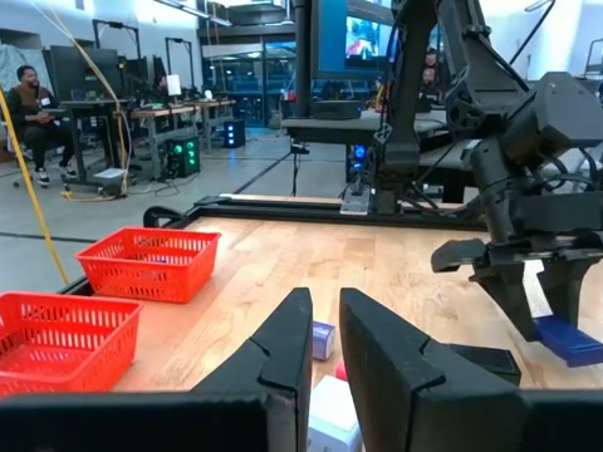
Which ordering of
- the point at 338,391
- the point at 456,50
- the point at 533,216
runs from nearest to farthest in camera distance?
the point at 338,391 < the point at 533,216 < the point at 456,50

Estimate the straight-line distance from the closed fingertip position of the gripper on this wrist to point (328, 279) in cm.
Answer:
44.4

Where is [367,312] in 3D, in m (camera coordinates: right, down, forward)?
(0.014, 0.019, 0.090)

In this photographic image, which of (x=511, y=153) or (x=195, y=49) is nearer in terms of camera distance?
(x=511, y=153)

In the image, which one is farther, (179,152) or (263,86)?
(263,86)

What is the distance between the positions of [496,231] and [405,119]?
328mm

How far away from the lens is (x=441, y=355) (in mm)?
69

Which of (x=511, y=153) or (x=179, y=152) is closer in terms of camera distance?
(x=511, y=153)

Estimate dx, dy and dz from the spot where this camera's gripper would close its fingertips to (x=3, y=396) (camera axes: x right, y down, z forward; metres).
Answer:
(-0.231, 0.108, 0.183)

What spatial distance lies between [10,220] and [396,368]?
4.00 metres

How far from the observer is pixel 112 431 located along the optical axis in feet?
0.12

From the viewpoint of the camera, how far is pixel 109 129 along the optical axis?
391.0 centimetres

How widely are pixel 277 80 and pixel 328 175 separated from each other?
1.72 m

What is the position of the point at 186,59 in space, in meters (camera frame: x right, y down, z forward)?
(-1.408, -2.031, 4.917)

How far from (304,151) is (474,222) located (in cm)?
72.8

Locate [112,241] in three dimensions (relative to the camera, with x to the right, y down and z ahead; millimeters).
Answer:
(-260, 22, 547)

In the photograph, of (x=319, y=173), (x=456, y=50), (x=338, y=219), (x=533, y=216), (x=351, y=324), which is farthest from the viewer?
(x=319, y=173)

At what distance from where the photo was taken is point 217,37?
4.92m

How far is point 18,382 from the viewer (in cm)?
28.4

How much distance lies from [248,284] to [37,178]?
476.8 cm

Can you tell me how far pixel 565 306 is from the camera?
394mm

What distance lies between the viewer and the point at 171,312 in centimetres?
47.0

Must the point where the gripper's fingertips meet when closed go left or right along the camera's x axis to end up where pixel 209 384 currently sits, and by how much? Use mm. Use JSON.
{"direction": "left", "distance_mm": 20}

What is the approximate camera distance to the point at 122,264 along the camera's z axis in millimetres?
472

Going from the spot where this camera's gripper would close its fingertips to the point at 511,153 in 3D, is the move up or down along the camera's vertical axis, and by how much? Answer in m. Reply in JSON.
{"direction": "up", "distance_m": 0.090}

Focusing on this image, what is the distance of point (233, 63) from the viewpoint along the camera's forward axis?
16.180ft

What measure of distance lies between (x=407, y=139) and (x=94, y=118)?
151.07 inches
